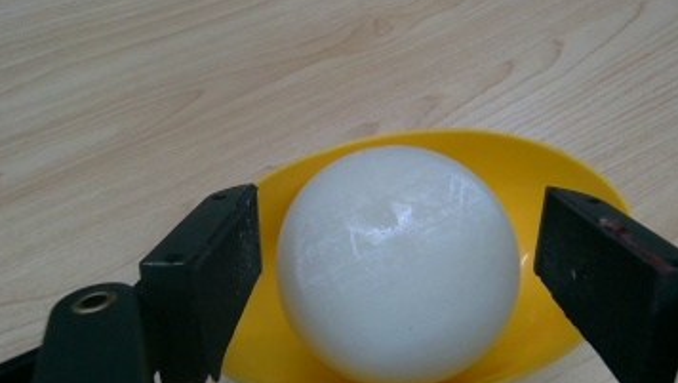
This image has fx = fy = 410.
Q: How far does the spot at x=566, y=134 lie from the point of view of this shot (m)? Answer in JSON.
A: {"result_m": 0.193}
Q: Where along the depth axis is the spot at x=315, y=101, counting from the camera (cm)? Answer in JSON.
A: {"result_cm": 20.9}
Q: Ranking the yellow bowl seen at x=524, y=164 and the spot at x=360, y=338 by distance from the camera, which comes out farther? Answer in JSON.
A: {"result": "yellow bowl seen at x=524, y=164"}
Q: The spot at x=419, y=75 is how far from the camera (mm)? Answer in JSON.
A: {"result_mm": 215}
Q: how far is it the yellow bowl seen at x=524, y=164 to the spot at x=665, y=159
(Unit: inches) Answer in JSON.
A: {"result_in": 4.2}
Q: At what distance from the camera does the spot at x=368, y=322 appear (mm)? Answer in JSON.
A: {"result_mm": 95}
